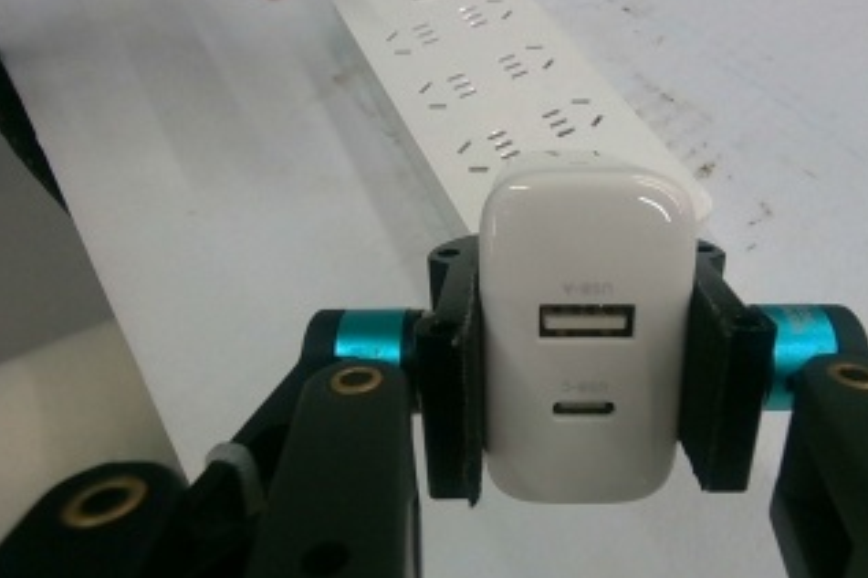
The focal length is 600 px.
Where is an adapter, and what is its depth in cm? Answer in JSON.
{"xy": [590, 223], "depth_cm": 9.2}
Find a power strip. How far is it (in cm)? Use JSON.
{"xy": [496, 91], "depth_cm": 25.5}
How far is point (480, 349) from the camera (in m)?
0.10
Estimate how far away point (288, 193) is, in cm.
27.2
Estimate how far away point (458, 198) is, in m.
0.23
